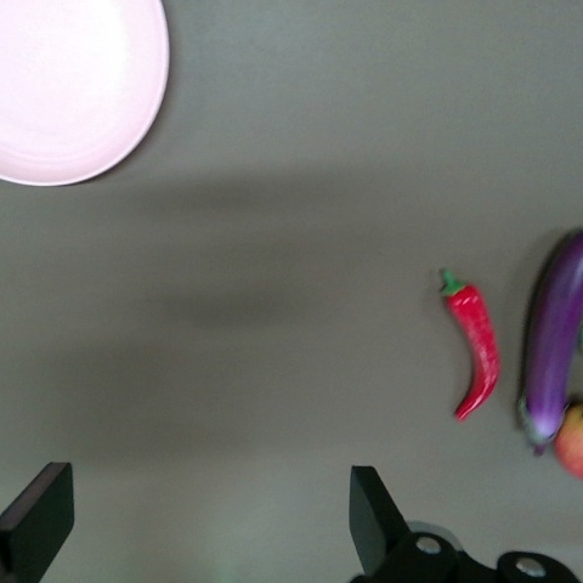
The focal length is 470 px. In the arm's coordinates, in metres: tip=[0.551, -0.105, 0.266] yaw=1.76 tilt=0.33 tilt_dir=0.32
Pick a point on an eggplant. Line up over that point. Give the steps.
Eggplant: pixel (567, 284)
Where the gripper would land: (216, 242)
Gap right in the picture ≈ 0.309 m
Gap up in the picture ≈ -0.039 m
Picture right, in the arm's axes = (cos(yaw), sin(yaw)) = (cos(1.76), sin(1.76)) = (-0.188, 0.982)
Picture up, in the arm's axes = (-sin(yaw), cos(yaw)) = (-0.982, -0.188)
Move = gap right × picture right + gap up × picture up = 0.309 × (-0.188, 0.982) + (-0.039) × (-0.982, -0.188) = (-0.020, 0.311) m
Target = tip + move = (0.551, -0.105) + (-0.020, 0.311) = (0.531, 0.206) m
Length of the move = √((-0.020)² + 0.311²) = 0.312 m
Lined up to begin with (within 0.02 m)? 0.312 ≥ 0.02, so no
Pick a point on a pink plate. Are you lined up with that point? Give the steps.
Pink plate: pixel (40, 91)
Where the gripper would land: (216, 242)
Gap right in the picture ≈ -0.129 m
Gap up in the picture ≈ 0.124 m
Picture right, in the arm's axes = (cos(yaw), sin(yaw)) = (cos(1.76), sin(1.76)) = (-0.188, 0.982)
Picture up, in the arm's axes = (-sin(yaw), cos(yaw)) = (-0.982, -0.188)
Move = gap right × picture right + gap up × picture up = -0.129 × (-0.188, 0.982) + 0.124 × (-0.982, -0.188) = (-0.098, -0.150) m
Target = tip + move = (0.551, -0.105) + (-0.098, -0.150) = (0.453, -0.255) m
Length of the move = √((-0.098)² + (-0.150)²) = 0.179 m
Lined up (within 0.02 m)? 0.179 ≥ 0.02, so no
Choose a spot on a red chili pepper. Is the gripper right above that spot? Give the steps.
Red chili pepper: pixel (464, 298)
Where the gripper would land: (216, 242)
Gap right in the picture ≈ 0.221 m
Gap up in the picture ≈ -0.052 m
Picture right, in the arm's axes = (cos(yaw), sin(yaw)) = (cos(1.76), sin(1.76)) = (-0.188, 0.982)
Picture up, in the arm's axes = (-sin(yaw), cos(yaw)) = (-0.982, -0.188)
Move = gap right × picture right + gap up × picture up = 0.221 × (-0.188, 0.982) + (-0.052) × (-0.982, -0.188) = (0.010, 0.227) m
Target = tip + move = (0.551, -0.105) + (0.010, 0.227) = (0.561, 0.122) m
Length of the move = √(0.010² + 0.227²) = 0.227 m
Lined up (within 0.02 m)? 0.227 ≥ 0.02, so no
